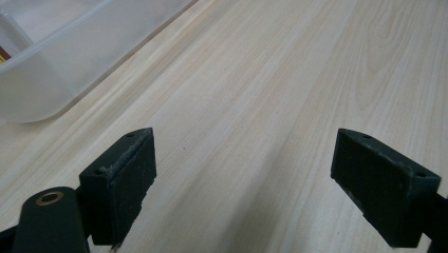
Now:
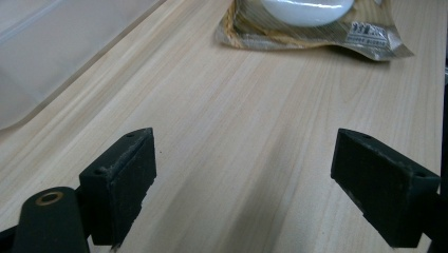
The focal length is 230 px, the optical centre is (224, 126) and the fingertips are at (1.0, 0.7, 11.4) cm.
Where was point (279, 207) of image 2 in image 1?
[295, 206]
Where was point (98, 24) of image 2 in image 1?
[130, 27]
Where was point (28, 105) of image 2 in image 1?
[64, 99]
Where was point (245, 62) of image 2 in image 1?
[265, 67]
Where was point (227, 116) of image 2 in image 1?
[247, 117]
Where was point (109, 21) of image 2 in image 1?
[140, 24]
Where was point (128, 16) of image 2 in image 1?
[156, 20]
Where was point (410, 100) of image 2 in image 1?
[426, 110]
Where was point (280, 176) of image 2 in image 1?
[297, 177]
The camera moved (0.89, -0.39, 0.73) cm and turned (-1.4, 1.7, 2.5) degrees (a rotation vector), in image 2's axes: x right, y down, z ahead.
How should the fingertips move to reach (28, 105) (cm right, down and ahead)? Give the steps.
Match in image 1: (64, 99)
Lens distortion: small
Corrected for the turn = (64, 99) rotated by (1.4, -1.7, -2.5) degrees = (52, 100)
Parallax in x = 52 - 28 = 24 px
Pixels from centre = 52 - 224 = -172 px
Depth = (focal length × move right - pixels from centre × move ahead) / parallax = (230 × 0.89 - (-172) × 0.73) / 24 = (204.7 - (-125.56)) / 24 = 330.26 / 24 = 13.8 cm
Right of the camera = (x - centre x) × depth / focal length = (28 - 224) × 13.8 / 230 = -11.8 cm
Down from the camera = (y - centre y) × depth / focal length = (105 - 126) × 13.8 / 230 = -1.3 cm
From the fingertips = (right, down, depth) - fingertips = (-11.8, -1.3, 13.8) - (1.0, 0.7, 11.4) = (-12.8, -2.0, 2.4) cm
Between the fingers? no
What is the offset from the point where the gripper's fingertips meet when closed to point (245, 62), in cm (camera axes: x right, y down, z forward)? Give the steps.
Match in image 1: (265, 67)
Lens distortion: small
Corrected for the turn = (265, 67) rotated by (1.4, -1.7, -2.5) degrees = (256, 60)
Parallax in x = 256 - 245 = 11 px
Pixels from centre = 256 - 224 = 32 px
Depth = (focal length × move right - pixels from centre × move ahead) / parallax = (230 × 0.89 - 32 × 0.73) / 11 = (204.7 - 23.36) / 11 = 181.34 / 11 = 16.5 cm
Right of the camera = (x - centre x) × depth / focal length = (245 - 224) × 16.5 / 230 = 1.5 cm
Down from the camera = (y - centre y) × depth / focal length = (62 - 126) × 16.5 / 230 = -4.6 cm
From the fingertips = (right, down, depth) - fingertips = (1.5, -4.6, 16.5) - (1.0, 0.7, 11.4) = (0.5, -5.3, 5.1) cm
Between the fingers? no
